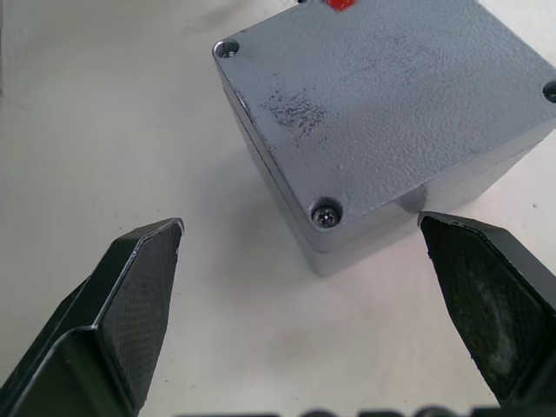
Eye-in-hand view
**Question:** Guess how far the spot at 249,325 is from the lens. Tell me briefly.
**Answer:** It's 0.129m away.

**Question:** What's the as-the-crow-flies distance from the spot at 327,241 to the spot at 449,102? Tell me briefly.
**Answer:** Roughly 0.049m in a straight line.

**Question:** How much distance separates the camera from the spot at 492,48? Tell me briefly.
**Answer:** 0.094m, roughly.

**Question:** Looking at this photo, would you say the spot at 395,360 is nearer to the camera than the spot at 449,102? True or false?
**Answer:** False.

**Question:** How far away does the spot at 154,287 sit from the point where this was shot? Tell me briefly.
**Answer:** Close to 0.079m.

**Question:** For this image, determine the depth of the spot at 327,241. Tell me briefly.
**Answer:** Around 0.089m.

**Question:** Distance from the spot at 249,325 to the spot at 202,373? Tell me briefly.
**Answer:** Somewhere around 0.023m.

**Question:** What is the depth value of the spot at 202,373? Tell me briefly.
**Answer:** 0.123m, roughly.

